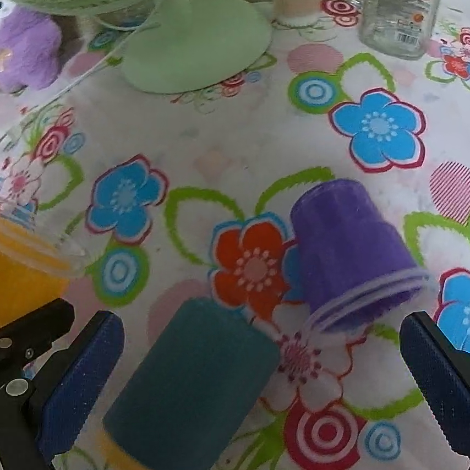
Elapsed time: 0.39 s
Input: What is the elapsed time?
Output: The elapsed time is 0.39 s.
Input: Any idea how wide the purple cup at (349, 255) is in inches?
Output: 2.3
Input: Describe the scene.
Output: A gripper with dark blue pads is held over a table covered with a colorful floral cloth. Several items sit on the cloth, including a cup lying on its side and a sponge-like teal and yellow object. A light green base, a glass jar and a purple plush-looking item are toward the back.
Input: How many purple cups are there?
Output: There is one purple cup.
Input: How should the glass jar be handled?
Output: Grip it gently but securely and avoid knocking it, since glass can break.
Input: Straight-line distance, the purple plush toy at (16, 34) to the purple cup at (349, 255) in inches?
Output: 17.5
